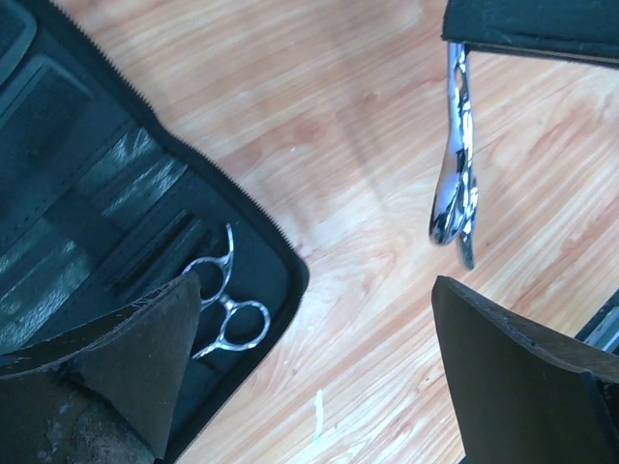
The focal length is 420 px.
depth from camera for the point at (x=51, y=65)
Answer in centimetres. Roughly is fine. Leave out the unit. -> 18
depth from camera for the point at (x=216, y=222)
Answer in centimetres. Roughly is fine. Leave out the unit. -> 22
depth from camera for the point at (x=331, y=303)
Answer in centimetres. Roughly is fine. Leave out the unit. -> 26
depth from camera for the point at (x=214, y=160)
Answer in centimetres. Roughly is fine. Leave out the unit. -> 23
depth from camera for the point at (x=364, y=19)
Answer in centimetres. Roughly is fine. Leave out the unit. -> 26
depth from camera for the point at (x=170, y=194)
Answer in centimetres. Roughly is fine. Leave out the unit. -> 21
